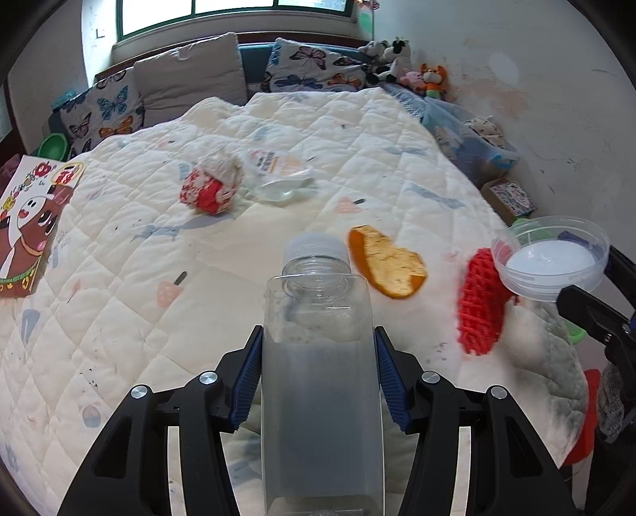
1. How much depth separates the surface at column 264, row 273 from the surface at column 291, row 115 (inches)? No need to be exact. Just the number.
6
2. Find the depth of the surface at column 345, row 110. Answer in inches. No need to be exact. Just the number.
14
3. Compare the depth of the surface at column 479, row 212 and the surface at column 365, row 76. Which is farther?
surface at column 365, row 76
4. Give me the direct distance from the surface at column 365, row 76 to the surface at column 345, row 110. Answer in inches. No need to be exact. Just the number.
48
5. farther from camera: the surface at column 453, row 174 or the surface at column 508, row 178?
surface at column 508, row 178
